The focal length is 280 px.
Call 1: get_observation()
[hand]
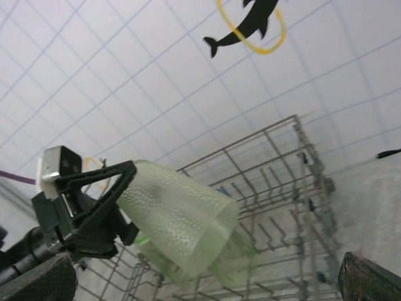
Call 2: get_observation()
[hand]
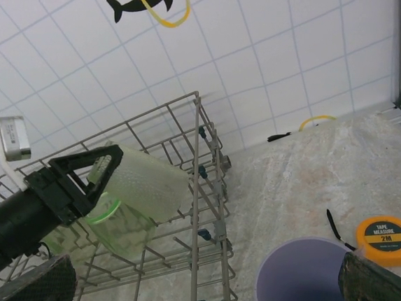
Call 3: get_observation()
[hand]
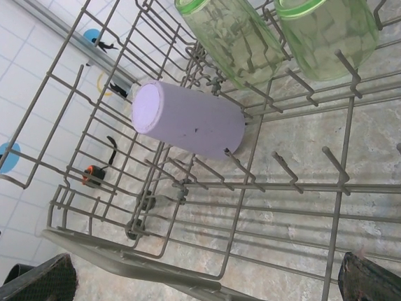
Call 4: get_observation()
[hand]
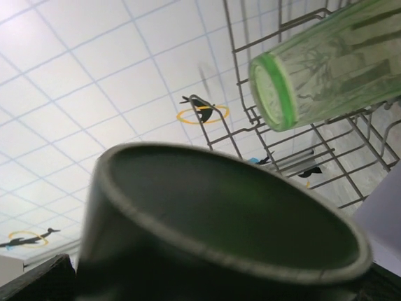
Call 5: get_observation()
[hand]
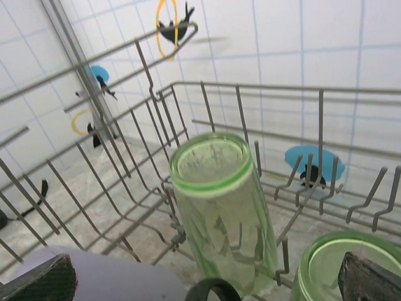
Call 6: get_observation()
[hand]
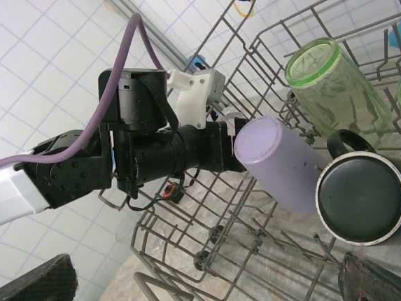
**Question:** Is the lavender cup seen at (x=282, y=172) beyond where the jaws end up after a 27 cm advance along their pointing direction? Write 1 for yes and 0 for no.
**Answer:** 0

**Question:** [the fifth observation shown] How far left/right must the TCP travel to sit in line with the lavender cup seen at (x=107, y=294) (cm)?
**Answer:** 6.4 cm left

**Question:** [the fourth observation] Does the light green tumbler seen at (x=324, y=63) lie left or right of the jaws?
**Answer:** right

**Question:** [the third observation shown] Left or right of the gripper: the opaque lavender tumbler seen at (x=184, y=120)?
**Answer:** left

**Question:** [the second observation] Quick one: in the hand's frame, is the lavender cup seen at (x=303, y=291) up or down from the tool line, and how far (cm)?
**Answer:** 15.5 cm down

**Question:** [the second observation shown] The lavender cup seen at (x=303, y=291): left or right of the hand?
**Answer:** right

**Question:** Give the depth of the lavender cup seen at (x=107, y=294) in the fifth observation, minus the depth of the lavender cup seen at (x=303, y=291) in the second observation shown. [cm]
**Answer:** -9.2 cm

